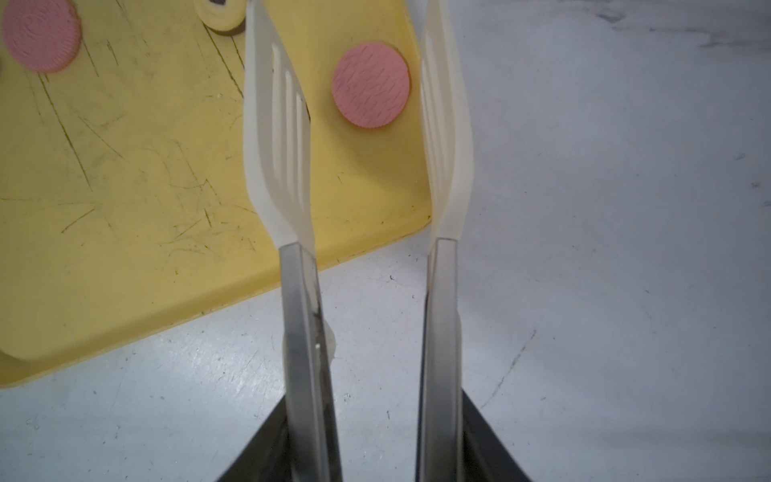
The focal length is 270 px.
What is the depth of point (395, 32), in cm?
15.4
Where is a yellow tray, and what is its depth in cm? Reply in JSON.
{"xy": [135, 242], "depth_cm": 15.9}
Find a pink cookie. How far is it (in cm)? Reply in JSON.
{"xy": [370, 81], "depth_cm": 15.0}
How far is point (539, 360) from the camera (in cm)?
16.7
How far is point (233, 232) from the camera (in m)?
0.159
